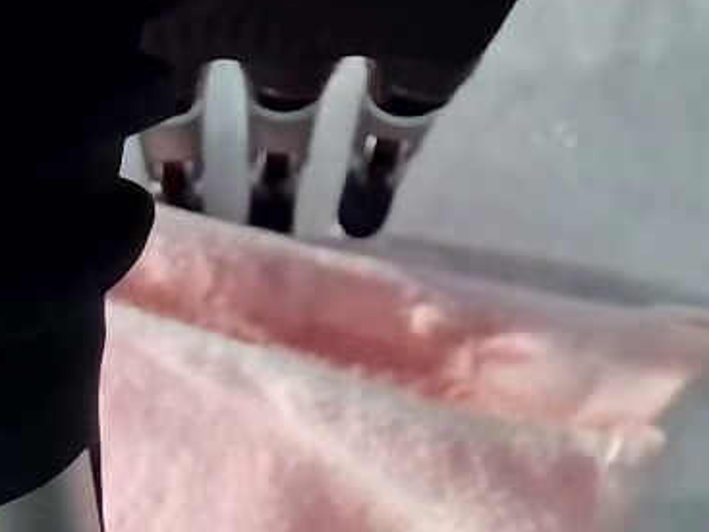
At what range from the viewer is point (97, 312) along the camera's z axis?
63 mm

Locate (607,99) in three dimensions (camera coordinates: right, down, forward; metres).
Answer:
(0.071, -0.047, 0.188)

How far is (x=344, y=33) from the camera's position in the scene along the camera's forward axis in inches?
2.73

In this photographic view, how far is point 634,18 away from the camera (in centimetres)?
18.3

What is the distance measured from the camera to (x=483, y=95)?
182 mm

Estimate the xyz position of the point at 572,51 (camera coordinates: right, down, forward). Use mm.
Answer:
(59, -59, 182)

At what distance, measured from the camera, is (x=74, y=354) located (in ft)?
0.200

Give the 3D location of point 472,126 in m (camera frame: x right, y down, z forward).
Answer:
(0.033, -0.040, 0.183)

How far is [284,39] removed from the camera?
0.068 metres

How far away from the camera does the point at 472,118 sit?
18.3cm

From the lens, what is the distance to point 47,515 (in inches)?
2.50

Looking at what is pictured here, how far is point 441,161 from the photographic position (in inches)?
7.19
